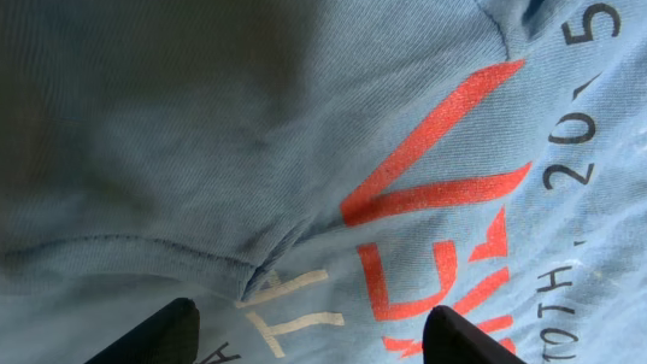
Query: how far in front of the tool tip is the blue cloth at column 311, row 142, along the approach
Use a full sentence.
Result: Measured along the approach axis, the fingertips are short of the blue cloth at column 311, row 142 by 31 millimeters.
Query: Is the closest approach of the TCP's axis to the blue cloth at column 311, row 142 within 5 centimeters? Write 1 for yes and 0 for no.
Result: 1
